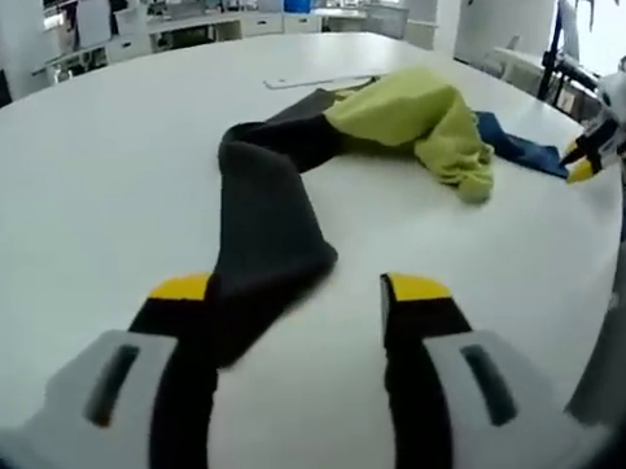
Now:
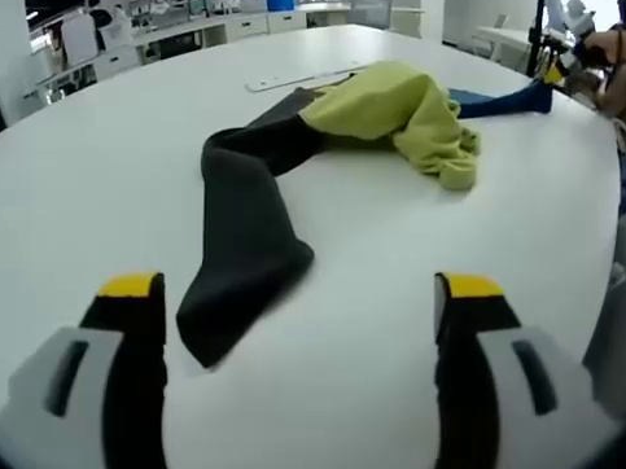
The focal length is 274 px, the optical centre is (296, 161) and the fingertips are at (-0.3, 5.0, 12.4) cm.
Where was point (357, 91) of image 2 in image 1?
[385, 94]
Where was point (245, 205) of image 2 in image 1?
[267, 201]
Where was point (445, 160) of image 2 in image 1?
[466, 172]
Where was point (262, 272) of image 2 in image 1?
[284, 271]
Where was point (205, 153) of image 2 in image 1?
[224, 145]
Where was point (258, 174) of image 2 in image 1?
[282, 170]
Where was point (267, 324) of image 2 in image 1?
[287, 324]
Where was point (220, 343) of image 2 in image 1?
[238, 342]
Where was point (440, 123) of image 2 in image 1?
[462, 135]
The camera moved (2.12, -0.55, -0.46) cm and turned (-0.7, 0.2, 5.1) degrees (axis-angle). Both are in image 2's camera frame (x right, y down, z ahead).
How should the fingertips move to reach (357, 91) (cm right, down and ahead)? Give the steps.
Same point in image 1: (385, 94)
Lens distortion: too large to triangulate
Depth ≈ 28.0 cm
Right of the camera ≈ 6.4 cm
Down from the camera ≈ -7.5 cm
From the fingertips = (right, down, depth) − fingertips = (6.4, -7.5, 28.0) − (-0.3, 5.0, 12.4) = (6.7, -12.5, 15.6) cm
Between the fingers? no
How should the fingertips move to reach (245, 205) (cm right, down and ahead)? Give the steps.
Same point in image 1: (267, 201)
Lens distortion: small
Without the rotation = (267, 201) rotated by (0.7, -0.2, -5.1) degrees = (270, 200)
Parallax in x = 270 − 245 = 25 px
Pixels from centre = 270 − 296 = -26 px
Depth = (focal length × move right − pixels from centre × move ahead) ÷ parallax = (274 × 2.12 − (-26) × (-0.46)) ÷ 25 = (580.88 − 11.96) ÷ 25 = 568.92 ÷ 25 = 22.8 cm
Right of the camera = (x − centre x) × depth ÷ focal length = (245 − 296) × 22.8 ÷ 274 = -4.2 cm
Down from the camera = (y − centre y) × depth ÷ focal length = (205 − 161) × 22.8 ÷ 274 = 3.7 cm
From the fingertips = (right, down, depth) − fingertips = (-4.2, 3.7, 22.8) − (-0.3, 5.0, 12.4) = (-3.9, -1.3, 10.4) cm
Between the fingers? no
